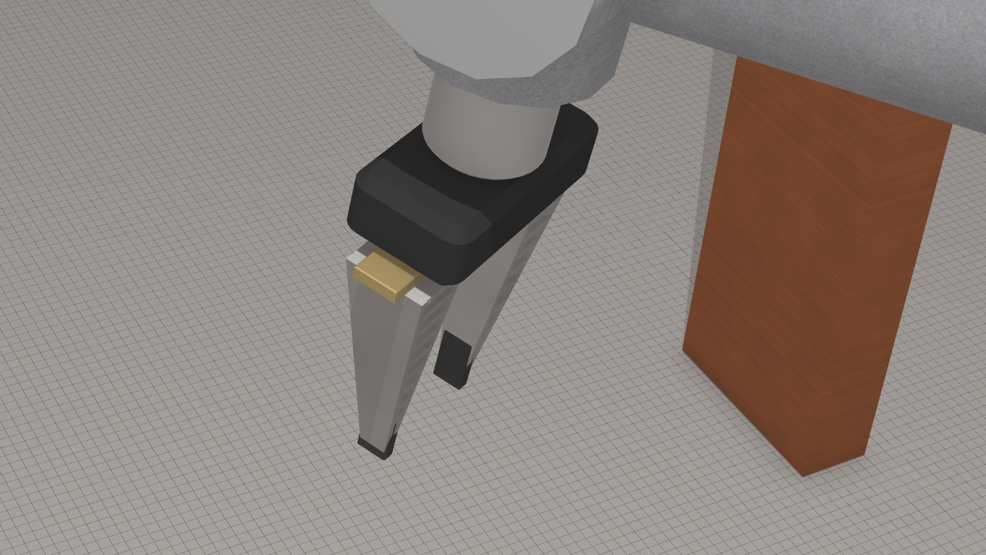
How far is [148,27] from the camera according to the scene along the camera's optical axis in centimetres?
310.6

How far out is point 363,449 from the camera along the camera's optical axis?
2413mm

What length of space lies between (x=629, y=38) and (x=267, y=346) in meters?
0.935

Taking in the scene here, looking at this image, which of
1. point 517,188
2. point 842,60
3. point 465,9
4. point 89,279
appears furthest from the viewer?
point 89,279

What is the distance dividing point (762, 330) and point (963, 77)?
1.838 meters

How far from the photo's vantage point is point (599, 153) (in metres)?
2.943

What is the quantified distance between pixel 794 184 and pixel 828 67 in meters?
1.683

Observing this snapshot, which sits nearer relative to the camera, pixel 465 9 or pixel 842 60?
pixel 842 60

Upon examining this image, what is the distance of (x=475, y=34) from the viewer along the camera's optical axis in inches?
26.89

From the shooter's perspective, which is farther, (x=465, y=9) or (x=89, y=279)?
(x=89, y=279)

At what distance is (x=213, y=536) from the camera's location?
2281 millimetres

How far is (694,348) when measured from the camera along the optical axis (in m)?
2.577

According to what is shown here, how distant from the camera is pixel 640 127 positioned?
3.006 m

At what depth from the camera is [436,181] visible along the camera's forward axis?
0.763 meters

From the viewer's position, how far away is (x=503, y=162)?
29.96 inches

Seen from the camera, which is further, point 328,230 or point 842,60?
point 328,230

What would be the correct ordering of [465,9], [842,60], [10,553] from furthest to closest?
[10,553], [465,9], [842,60]

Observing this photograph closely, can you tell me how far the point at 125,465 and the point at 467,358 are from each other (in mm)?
1534

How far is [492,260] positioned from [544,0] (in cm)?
20.8

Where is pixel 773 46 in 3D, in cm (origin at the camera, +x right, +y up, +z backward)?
(8.7, 7.2, -64.5)

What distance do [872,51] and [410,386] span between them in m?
0.276

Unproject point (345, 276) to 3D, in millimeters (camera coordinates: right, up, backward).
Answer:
(-190, 1, -2669)

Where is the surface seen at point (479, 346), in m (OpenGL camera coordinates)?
(-0.006, -0.030, -0.891)
